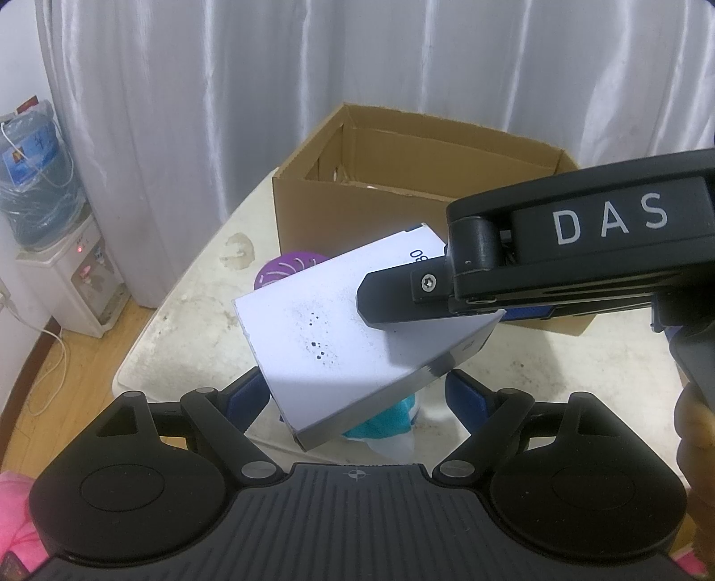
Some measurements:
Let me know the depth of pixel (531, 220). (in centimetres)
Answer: 6.4 cm
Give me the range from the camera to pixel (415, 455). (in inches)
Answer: 8.4 in
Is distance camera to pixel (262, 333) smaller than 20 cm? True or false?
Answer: true
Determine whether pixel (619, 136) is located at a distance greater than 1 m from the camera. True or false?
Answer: false
